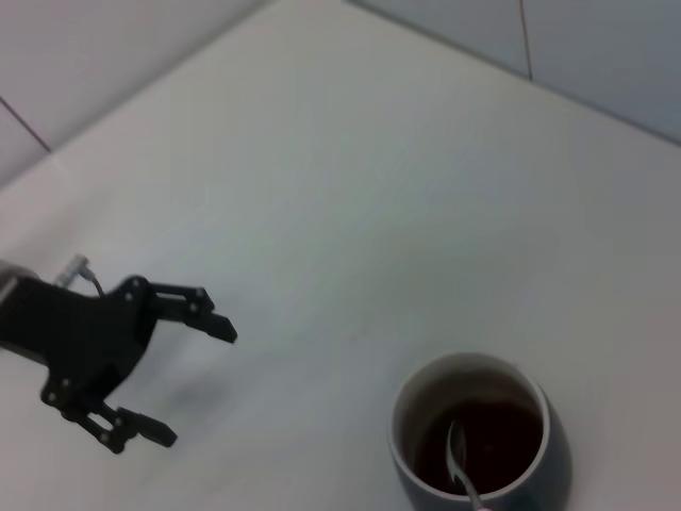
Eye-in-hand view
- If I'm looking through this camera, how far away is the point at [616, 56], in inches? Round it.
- 18 in
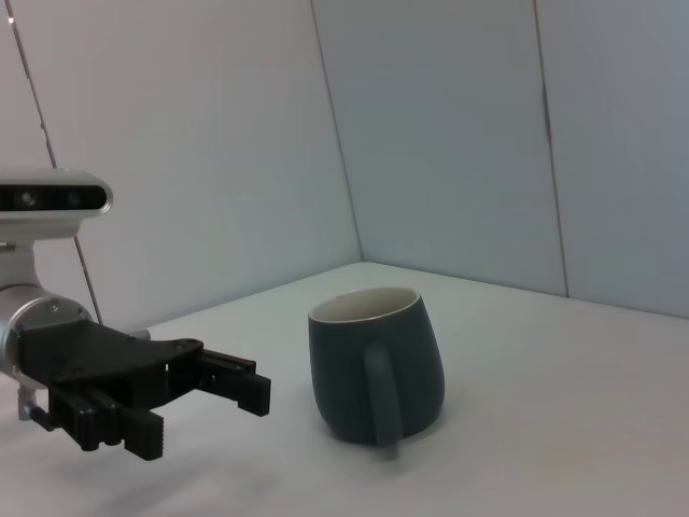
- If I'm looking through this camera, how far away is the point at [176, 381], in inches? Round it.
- 15 in
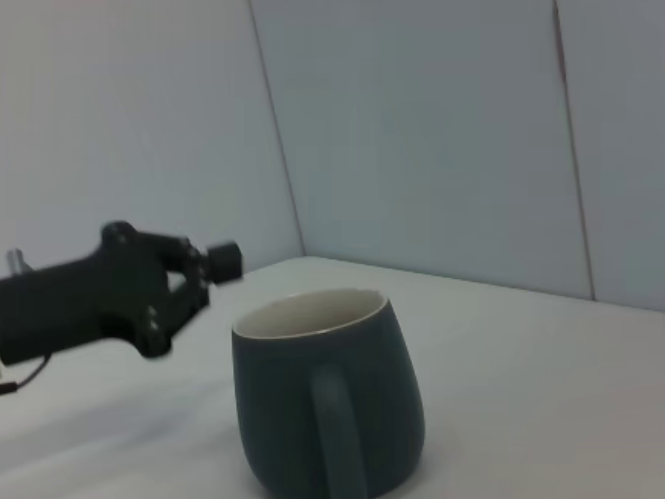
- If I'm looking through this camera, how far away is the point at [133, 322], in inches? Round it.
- 19 in
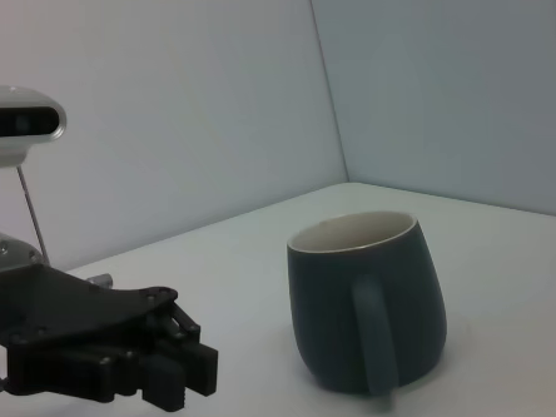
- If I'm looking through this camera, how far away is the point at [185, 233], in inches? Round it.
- 35 in
